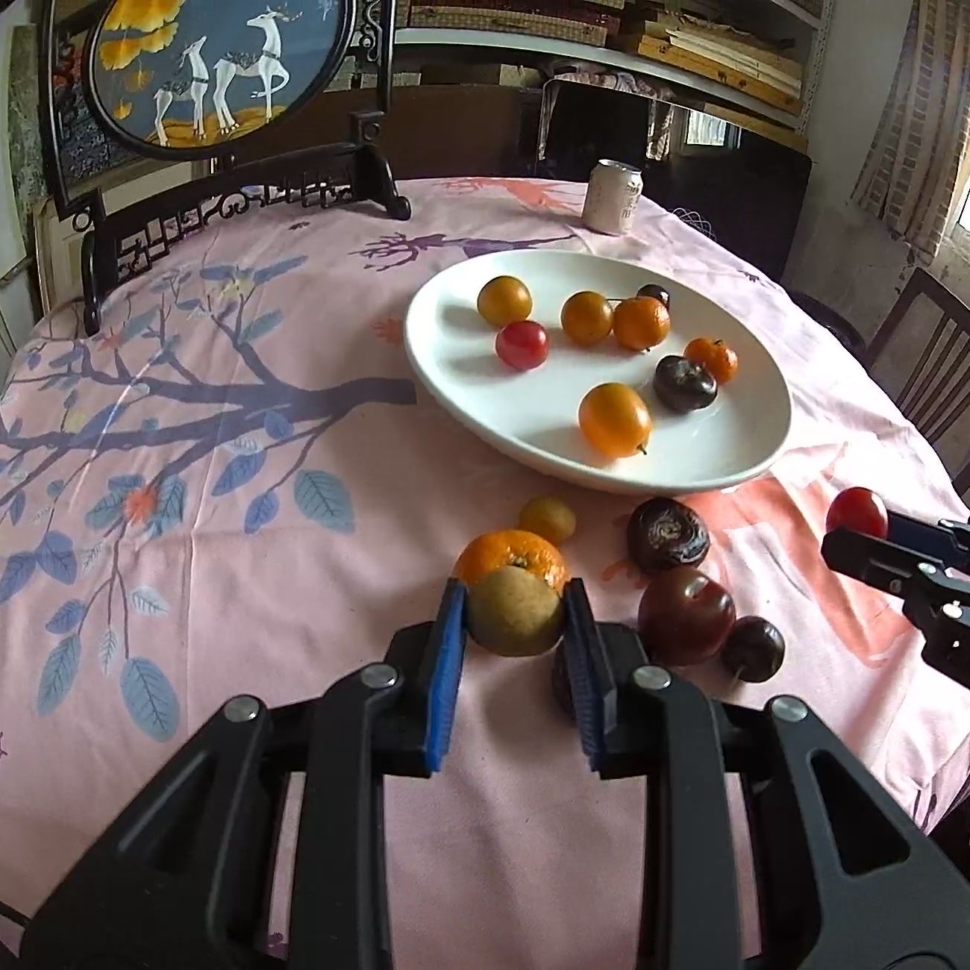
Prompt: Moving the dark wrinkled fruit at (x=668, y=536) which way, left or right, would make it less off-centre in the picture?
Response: Left.

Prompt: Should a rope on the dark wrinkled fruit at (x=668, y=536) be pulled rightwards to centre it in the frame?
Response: No.

